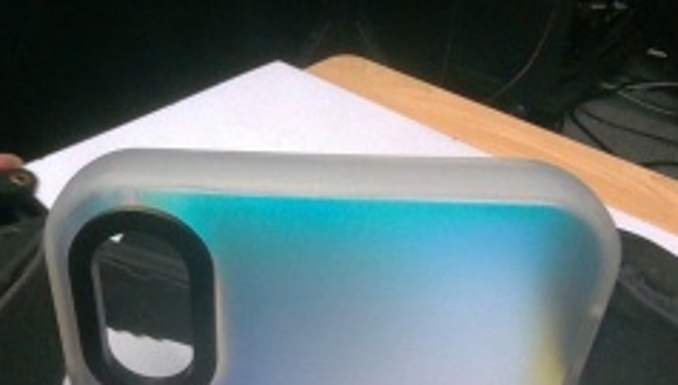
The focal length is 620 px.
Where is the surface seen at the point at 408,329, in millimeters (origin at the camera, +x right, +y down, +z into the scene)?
(8, 16, 76)

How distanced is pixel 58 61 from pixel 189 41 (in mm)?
327

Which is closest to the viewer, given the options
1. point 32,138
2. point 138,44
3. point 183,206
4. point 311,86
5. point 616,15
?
point 183,206

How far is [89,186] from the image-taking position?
6.6 centimetres

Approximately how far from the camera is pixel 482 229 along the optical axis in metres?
0.071

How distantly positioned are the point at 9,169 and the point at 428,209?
0.137 metres

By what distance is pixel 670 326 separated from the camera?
0.076 meters

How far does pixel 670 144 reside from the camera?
1.743m

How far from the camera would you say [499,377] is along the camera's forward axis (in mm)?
80

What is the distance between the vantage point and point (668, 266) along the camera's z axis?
8.5 centimetres

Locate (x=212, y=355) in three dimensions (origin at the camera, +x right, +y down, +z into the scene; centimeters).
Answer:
(-1.6, 2.0, 7.5)

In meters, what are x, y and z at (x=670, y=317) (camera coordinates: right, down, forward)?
(0.037, 0.014, 0.076)

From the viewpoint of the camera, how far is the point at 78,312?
7.1cm

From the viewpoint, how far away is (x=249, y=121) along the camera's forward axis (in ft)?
1.662

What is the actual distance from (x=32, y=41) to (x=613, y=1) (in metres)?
1.463

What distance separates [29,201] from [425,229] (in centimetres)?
12.8

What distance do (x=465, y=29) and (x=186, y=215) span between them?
5.122ft

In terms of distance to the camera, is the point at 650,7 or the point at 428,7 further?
the point at 650,7

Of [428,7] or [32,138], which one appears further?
[428,7]

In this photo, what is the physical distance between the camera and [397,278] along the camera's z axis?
0.073 metres

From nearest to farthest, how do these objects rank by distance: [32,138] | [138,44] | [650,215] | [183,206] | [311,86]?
[183,206]
[650,215]
[311,86]
[32,138]
[138,44]

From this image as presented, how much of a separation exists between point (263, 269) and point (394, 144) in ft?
1.395

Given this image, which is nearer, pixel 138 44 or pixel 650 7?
pixel 138 44
